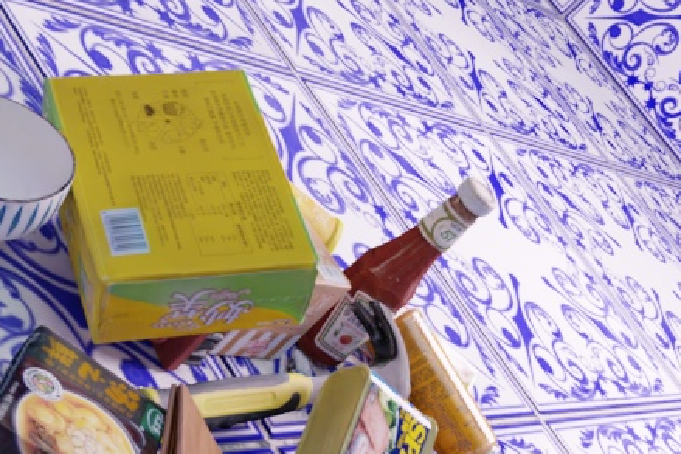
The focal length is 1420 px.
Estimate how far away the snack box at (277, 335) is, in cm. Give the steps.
Edges: (314, 225), (198, 354)
Real size ≈ 13.7 cm
Apparent size = √((314 - 198)² + (354 - 225)²) = 173 px
Depth = focal length · real size / apparent size = 1420 · 13.7 / 173 = 112.5 cm
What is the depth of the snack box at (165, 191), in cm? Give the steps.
Edges: (60, 222), (305, 222)
Real size ≈ 17.6 cm
Apparent size = 305 - 60 = 245 px
Depth = focal length · real size / apparent size = 1420 · 17.6 / 245 = 102.0 cm
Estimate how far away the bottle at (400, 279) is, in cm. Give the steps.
Edges: (469, 176), (331, 368)
Real size ≈ 19.8 cm
Apparent size = √((469 - 331)² + (368 - 176)²) = 236 px
Depth = focal length · real size / apparent size = 1420 · 19.8 / 236 = 119.1 cm
